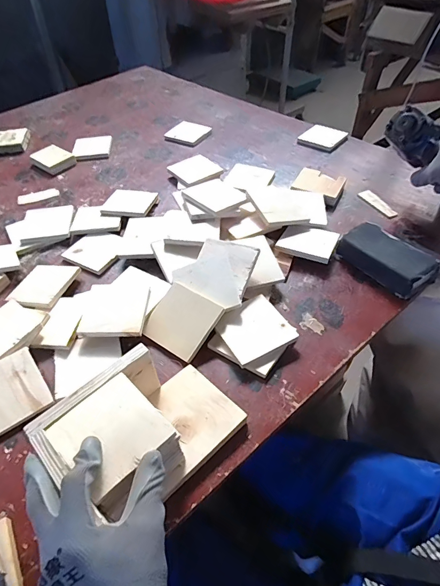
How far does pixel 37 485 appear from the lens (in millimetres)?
302

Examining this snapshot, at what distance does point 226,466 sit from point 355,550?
0.195 metres

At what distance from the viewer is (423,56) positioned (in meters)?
1.419

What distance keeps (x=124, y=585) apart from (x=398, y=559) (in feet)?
0.997

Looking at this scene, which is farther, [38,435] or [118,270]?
[118,270]

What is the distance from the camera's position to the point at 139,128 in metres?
0.999

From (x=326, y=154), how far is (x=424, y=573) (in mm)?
789

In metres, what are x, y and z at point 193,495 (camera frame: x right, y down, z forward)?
(-0.030, 0.215, 0.384)

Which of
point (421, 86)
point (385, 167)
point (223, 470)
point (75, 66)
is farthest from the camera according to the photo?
point (75, 66)

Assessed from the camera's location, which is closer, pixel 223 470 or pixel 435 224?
pixel 223 470

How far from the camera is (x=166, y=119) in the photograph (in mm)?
1044

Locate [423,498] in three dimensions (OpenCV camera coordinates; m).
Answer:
(0.234, 0.240, 0.433)

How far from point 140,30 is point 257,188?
4.715 ft

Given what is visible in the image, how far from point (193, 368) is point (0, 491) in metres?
0.253

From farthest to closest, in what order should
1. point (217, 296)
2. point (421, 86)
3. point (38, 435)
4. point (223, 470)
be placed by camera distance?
point (421, 86) > point (217, 296) > point (223, 470) > point (38, 435)

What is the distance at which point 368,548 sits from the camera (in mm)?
428

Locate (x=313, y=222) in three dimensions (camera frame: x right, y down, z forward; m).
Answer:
(0.161, -0.122, 0.676)

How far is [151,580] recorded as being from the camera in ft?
0.866

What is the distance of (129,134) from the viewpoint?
0.975 meters

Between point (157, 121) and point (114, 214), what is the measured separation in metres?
0.448

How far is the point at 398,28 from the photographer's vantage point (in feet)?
4.705

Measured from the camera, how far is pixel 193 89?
1.178m

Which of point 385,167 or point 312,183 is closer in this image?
point 312,183
